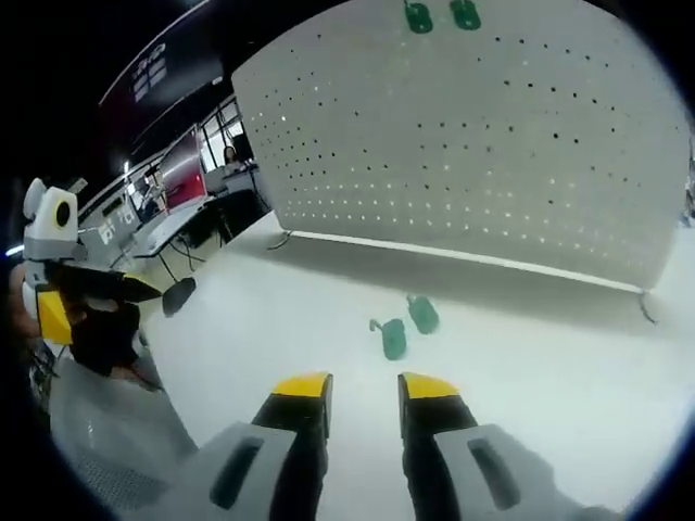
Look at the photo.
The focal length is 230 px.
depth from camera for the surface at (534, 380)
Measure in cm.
Close to 14.5 centimeters.
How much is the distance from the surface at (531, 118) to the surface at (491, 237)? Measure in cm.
~15.7 centimeters
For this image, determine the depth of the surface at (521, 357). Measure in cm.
16.8 centimeters, roughly.
